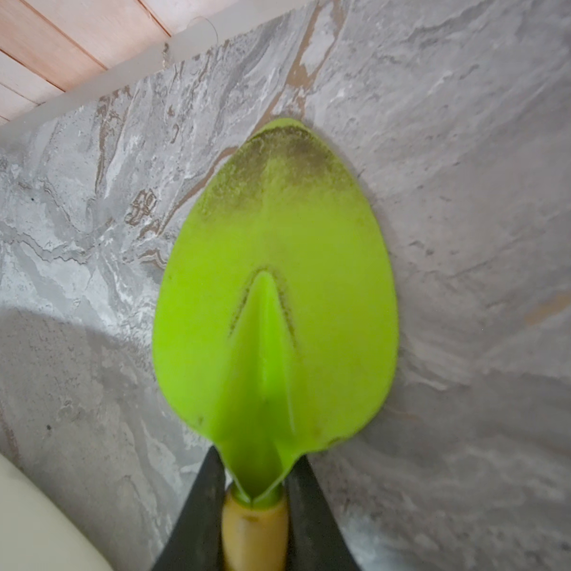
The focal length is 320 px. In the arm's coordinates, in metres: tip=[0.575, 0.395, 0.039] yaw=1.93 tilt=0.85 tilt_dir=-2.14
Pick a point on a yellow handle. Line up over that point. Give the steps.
Yellow handle: pixel (256, 530)
Going straight down, the gripper lands at: (276, 455)
Offset right in the image ≈ 0.015 m (as if seen from straight overhead; perspective puts the point's pixel left of the landing spot)
Offset up in the image ≈ -0.002 m
Image right, in the arm's axes = (cos(yaw), sin(yaw)) = (cos(1.93), sin(1.93)) = (-0.352, 0.936)
Image up, in the arm's axes = (-sin(yaw), cos(yaw)) = (-0.936, -0.352)
Move = offset right · image right + offset up · image up = 0.015 · (-0.352, 0.936) + (-0.002) · (-0.936, -0.352) = (-0.003, 0.015) m
Goal = tip + move = (0.575, 0.395) + (-0.003, 0.015) = (0.572, 0.410) m
Length of the move = √((-0.003)² + 0.015²) = 0.015 m
Lined up to begin with (within 0.02 m)? 0.015 < 0.02, so yes
